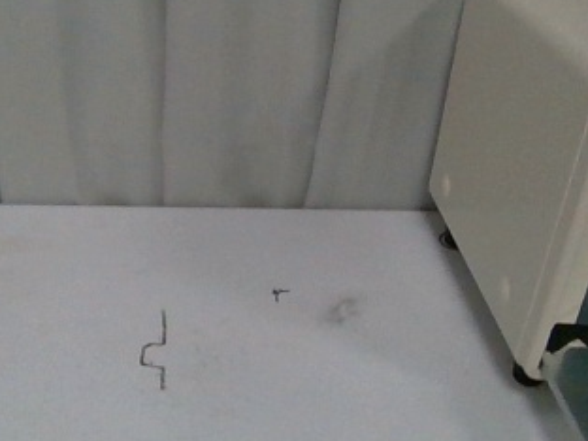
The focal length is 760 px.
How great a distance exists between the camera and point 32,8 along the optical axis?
480 mm

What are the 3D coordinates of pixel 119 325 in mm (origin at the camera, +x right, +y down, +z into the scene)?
(-112, 67, 475)

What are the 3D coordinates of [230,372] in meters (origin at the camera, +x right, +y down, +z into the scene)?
(-0.039, 0.090, 0.451)

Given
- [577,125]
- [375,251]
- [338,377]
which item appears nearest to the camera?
[577,125]

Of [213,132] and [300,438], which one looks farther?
[213,132]

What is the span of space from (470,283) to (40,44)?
33.9 centimetres

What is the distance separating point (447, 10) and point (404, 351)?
8.85 inches

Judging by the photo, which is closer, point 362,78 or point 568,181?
point 568,181

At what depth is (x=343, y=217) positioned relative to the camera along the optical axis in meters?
0.594

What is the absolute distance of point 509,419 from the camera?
43.7 centimetres

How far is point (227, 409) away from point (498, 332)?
18.3 centimetres

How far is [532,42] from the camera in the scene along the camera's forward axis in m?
0.415

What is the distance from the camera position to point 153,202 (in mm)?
583

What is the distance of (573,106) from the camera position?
37.0cm

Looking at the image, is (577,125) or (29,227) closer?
(577,125)

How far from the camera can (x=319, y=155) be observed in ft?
1.862

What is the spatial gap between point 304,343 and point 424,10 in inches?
9.15

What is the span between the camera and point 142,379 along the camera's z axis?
0.440 metres

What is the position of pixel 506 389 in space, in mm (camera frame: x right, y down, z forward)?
(122, 98, 456)

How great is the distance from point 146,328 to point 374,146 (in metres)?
0.216

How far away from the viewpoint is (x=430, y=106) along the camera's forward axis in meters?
0.548

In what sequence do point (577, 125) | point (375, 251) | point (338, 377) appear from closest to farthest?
point (577, 125) → point (338, 377) → point (375, 251)

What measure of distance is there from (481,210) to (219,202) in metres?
0.204
